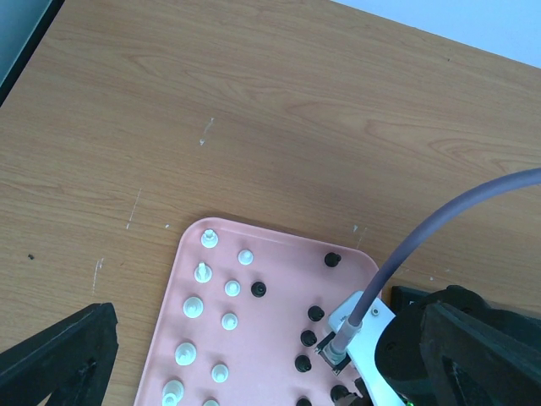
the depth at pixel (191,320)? It's roughly 32.3 centimeters from the lens.
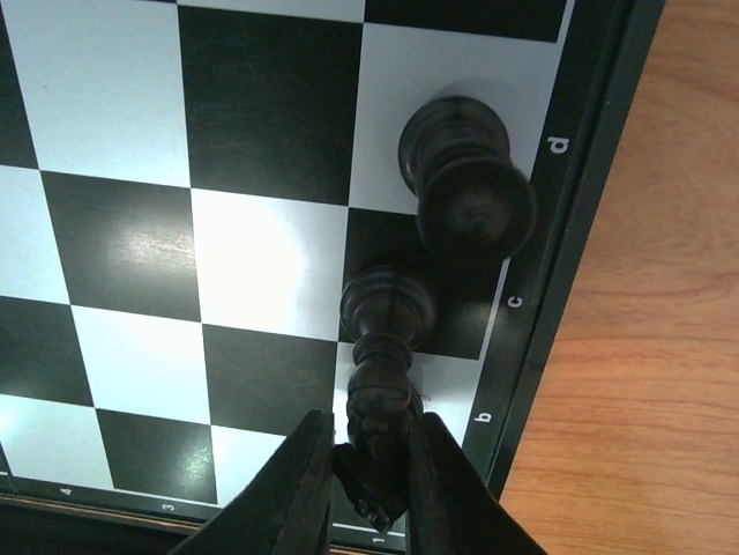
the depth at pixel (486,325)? It's roughly 9.7 centimeters from the lens.
